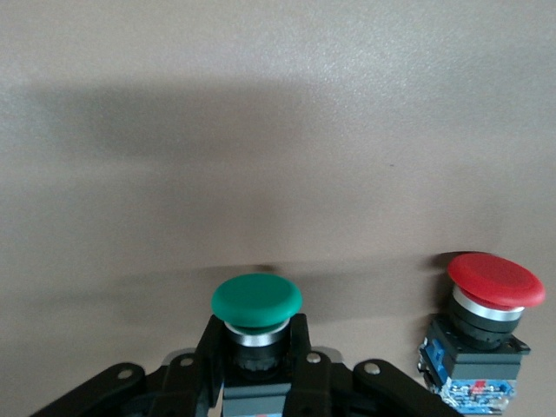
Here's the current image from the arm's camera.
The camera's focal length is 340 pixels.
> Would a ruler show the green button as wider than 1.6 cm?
yep
